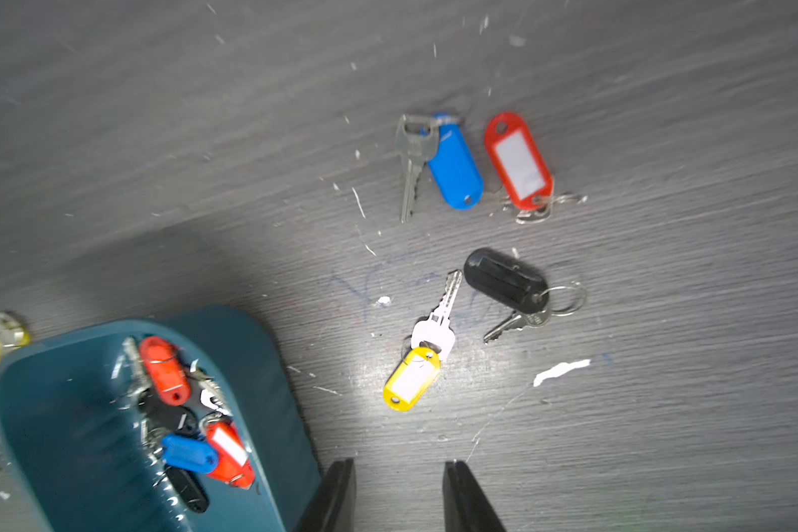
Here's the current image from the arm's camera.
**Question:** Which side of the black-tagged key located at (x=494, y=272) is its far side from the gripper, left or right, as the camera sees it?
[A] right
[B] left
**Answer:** A

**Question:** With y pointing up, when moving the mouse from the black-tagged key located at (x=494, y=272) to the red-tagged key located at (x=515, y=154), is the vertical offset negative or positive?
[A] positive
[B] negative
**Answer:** A

